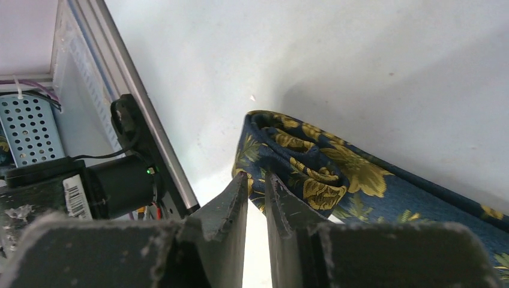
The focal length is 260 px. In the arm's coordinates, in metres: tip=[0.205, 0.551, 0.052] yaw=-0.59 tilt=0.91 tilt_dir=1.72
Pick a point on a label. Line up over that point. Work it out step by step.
Label: pixel (77, 203)
Where the gripper would land: (255, 175)
Offset right in the image ≈ -0.159 m
Offset up in the image ≈ -0.050 m
Image right, in the arm's axes = (cos(yaw), sin(yaw)) = (cos(-0.59), sin(-0.59)) = (0.831, -0.556)
Image up, in the arm's axes = (-sin(yaw), cos(yaw)) = (0.556, 0.831)
Move = offset right × image right + offset up × image up = -0.159 × (0.831, -0.556) + (-0.050) × (0.556, 0.831) = (-0.160, 0.047) m
Target = tip + move = (0.205, 0.551) + (-0.160, 0.047) = (0.045, 0.598) m
Length of the move = √((-0.160)² + 0.047²) = 0.167 m
Already lined up (within 0.02 m)? 0.167 ≥ 0.02, so no
